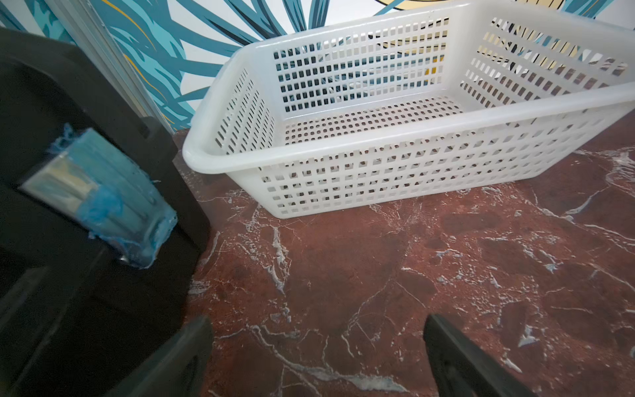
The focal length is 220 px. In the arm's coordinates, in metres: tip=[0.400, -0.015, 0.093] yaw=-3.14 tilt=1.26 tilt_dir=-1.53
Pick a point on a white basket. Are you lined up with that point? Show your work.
White basket: at (417, 87)
Spot straight below the gripper: (330, 366)
Offset right in the image ~ 0.158 m
Offset up in the image ~ 0.340 m
Image right, in the arm's axes = (cos(yaw), sin(yaw)) = (cos(-3.14), sin(-3.14)) = (-1.000, -0.002)
Image up, in the arm's axes = (-sin(yaw), cos(yaw)) = (0.002, -1.000)
Move = offset right * image right + offset up * image up = 0.158 * (-1.000, -0.002) + 0.340 * (0.002, -1.000) = (-0.157, -0.340) m
New position = tip + move = (0.400, -0.015) + (-0.157, -0.340) = (0.243, -0.355) m
Length of the move = sqrt((-0.157)**2 + (-0.340)**2) = 0.374 m
Lined up (within 0.02 m)? 0.374 >= 0.02, so no
